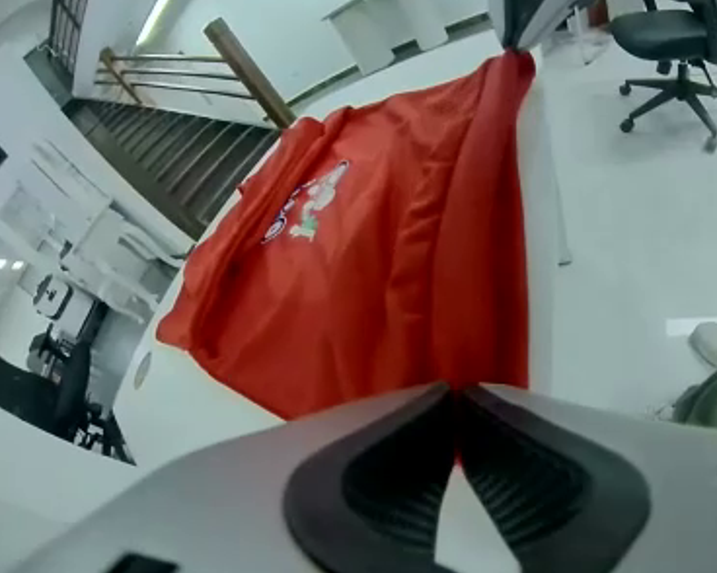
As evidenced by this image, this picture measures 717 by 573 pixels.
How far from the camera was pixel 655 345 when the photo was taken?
21.23 inches

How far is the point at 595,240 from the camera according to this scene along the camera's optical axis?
0.785 meters

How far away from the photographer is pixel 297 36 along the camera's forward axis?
2916 millimetres

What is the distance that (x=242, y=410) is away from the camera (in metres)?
0.234

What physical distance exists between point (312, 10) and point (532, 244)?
3940mm

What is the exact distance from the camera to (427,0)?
1.888 metres

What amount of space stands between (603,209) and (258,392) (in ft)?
3.855

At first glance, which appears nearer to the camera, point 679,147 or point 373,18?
point 679,147

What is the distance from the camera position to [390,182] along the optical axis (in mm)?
245

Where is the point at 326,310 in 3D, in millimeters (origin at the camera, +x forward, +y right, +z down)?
(221, -23, 18)

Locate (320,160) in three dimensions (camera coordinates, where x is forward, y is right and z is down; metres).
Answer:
(0.397, -0.059, -0.171)

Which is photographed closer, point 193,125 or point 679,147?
point 679,147

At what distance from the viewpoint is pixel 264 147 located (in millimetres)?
2751

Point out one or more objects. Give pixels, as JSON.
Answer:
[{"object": "red hem", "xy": [458, 336]}]

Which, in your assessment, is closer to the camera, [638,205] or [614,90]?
[638,205]

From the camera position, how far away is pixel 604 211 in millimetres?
798

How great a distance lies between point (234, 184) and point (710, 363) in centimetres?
313.1

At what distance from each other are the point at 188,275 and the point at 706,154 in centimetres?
165.2
